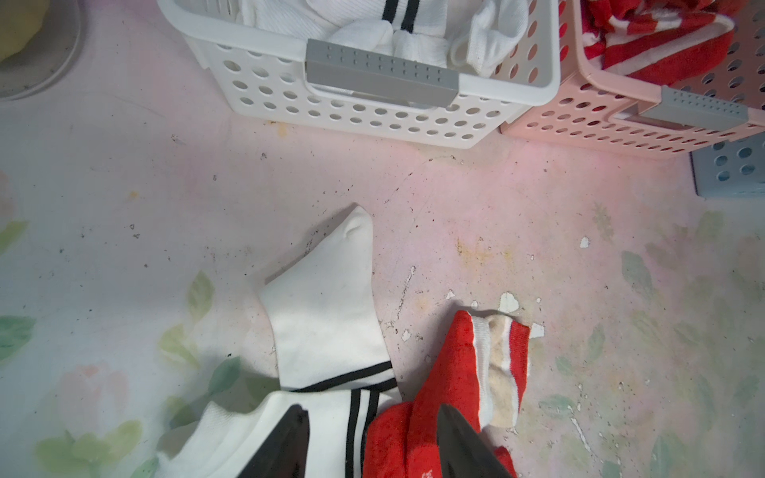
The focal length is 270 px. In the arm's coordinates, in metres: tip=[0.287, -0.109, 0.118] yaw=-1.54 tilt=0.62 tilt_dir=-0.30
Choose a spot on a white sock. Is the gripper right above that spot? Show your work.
White sock: pixel (323, 323)
Going straight down, the gripper lands at: (341, 346)
Offset right in the picture ≈ -0.014 m
Offset up in the picture ≈ 0.015 m
Picture right, in the arm's axes = (cos(yaw), sin(yaw)) = (cos(-1.54), sin(-1.54)) = (0.031, -1.000)
Picture up, in the arm's axes = (-sin(yaw), cos(yaw)) = (1.000, 0.031)
Move = offset right × picture right + offset up × picture up = -0.014 × (0.031, -1.000) + 0.015 × (1.000, 0.031) = (0.015, 0.014) m
New position = tip + move = (0.287, -0.109) + (0.015, 0.014) = (0.302, -0.095) m
Distance to move = √(0.015² + 0.014²) = 0.021 m
Lined up (within 0.02 m)? 0.021 ≥ 0.02, so no
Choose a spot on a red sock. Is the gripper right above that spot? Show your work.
Red sock: pixel (442, 364)
Going straight down, the gripper lands at: (341, 346)
Offset right in the picture ≈ 0.071 m
Offset up in the picture ≈ -0.011 m
Picture right, in the arm's axes = (cos(yaw), sin(yaw)) = (cos(-1.54), sin(-1.54)) = (0.031, -1.000)
Picture up, in the arm's axes = (-sin(yaw), cos(yaw)) = (1.000, 0.031)
Move = offset right × picture right + offset up × picture up = 0.071 × (0.031, -1.000) + (-0.011) × (1.000, 0.031) = (-0.009, -0.071) m
New position = tip + move = (0.287, -0.109) + (-0.009, -0.071) = (0.278, -0.180) m
Distance to move = √((-0.009)² + (-0.071)²) = 0.072 m
Lined up (within 0.02 m)? 0.072 ≥ 0.02, so no
